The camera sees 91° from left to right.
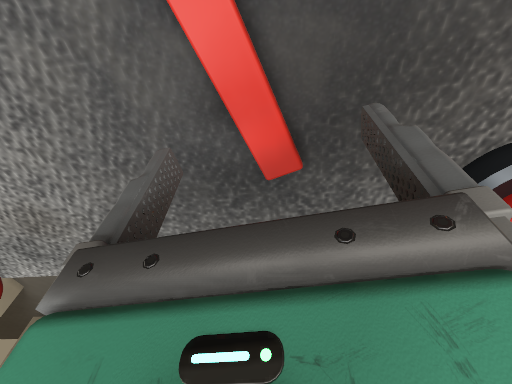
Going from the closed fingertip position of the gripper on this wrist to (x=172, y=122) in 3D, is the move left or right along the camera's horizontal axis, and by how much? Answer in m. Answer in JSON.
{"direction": "left", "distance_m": 0.066}

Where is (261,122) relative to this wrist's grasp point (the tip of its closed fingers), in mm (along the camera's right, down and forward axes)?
(-1, -18, 23)

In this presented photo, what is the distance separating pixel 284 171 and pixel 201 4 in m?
0.118

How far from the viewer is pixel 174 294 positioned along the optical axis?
0.058 metres

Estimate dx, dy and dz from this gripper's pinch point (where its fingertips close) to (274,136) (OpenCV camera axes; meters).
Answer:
(0.009, -0.010, 0.030)

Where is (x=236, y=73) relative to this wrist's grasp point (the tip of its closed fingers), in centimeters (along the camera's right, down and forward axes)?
(-1.6, -4.3, 0.3)

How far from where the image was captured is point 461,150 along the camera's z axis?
0.194 meters

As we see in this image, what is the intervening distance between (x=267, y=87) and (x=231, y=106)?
2.6 cm

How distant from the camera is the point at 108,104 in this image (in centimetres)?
17.8

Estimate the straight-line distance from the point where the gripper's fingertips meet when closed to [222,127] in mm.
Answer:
51

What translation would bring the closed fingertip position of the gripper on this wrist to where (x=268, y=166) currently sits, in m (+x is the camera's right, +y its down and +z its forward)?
(0.005, 0.009, 0.047)

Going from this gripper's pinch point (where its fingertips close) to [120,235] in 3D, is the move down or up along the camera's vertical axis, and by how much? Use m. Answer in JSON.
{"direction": "down", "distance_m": 0.047}

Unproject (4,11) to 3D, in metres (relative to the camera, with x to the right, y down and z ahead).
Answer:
(-0.144, -0.103, 0.144)

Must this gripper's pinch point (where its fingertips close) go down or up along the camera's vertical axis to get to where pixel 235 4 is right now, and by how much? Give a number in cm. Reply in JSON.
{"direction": "up", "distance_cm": 7.0}

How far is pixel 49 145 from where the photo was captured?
0.660 ft

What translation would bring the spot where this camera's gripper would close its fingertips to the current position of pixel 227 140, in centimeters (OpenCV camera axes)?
(-2.6, -1.0, 4.4)

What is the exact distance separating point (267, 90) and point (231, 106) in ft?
0.084

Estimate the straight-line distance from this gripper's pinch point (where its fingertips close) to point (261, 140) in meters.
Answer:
0.033

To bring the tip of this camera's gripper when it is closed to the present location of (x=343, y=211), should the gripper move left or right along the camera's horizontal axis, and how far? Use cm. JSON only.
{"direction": "right", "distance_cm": 1.8}

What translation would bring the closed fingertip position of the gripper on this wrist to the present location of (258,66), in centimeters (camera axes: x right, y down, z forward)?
(-0.3, -4.6, 0.1)
